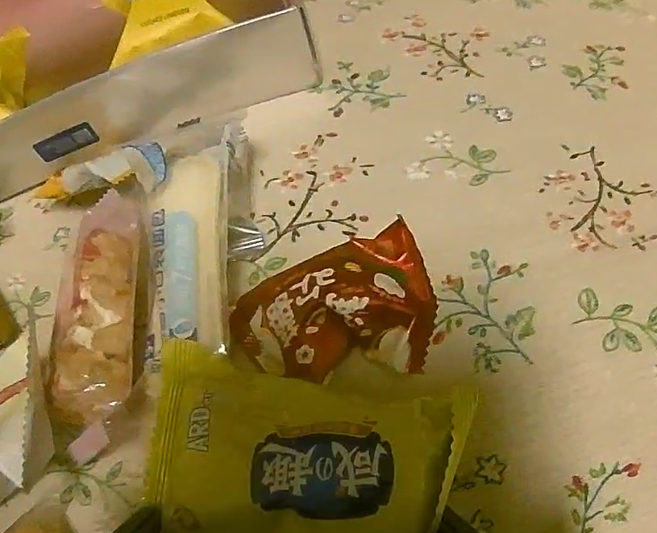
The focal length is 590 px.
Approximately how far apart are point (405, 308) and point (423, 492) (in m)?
0.066

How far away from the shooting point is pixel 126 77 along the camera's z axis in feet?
0.829

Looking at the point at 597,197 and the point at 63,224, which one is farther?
the point at 63,224

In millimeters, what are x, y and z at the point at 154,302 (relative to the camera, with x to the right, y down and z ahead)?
(-61, 12, 204)

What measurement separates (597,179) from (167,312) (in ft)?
0.570

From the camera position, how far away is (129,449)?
193mm

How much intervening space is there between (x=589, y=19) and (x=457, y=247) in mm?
182

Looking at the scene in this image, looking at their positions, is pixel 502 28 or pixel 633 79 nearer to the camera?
pixel 633 79

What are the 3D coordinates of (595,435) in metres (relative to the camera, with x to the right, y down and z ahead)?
(0.084, 0.050, 0.169)

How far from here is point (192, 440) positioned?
0.131m

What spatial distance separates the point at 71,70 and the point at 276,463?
0.315 m

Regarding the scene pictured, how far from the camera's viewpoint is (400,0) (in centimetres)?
31.9

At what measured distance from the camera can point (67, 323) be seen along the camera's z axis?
0.625 ft

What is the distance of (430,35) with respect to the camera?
11.60 inches

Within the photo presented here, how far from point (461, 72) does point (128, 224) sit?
16.8 centimetres

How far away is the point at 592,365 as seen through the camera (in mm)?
183

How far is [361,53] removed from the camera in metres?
0.294

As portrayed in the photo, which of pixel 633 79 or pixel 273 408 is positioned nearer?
pixel 273 408

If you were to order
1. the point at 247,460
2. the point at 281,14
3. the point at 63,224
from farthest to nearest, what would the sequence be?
1. the point at 63,224
2. the point at 281,14
3. the point at 247,460

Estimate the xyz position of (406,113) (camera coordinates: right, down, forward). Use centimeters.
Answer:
(3.5, -6.9, 26.2)

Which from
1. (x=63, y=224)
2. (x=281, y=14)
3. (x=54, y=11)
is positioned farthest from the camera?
(x=54, y=11)

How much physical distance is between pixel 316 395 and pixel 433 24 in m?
0.240

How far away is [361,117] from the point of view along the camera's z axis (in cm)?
26.5
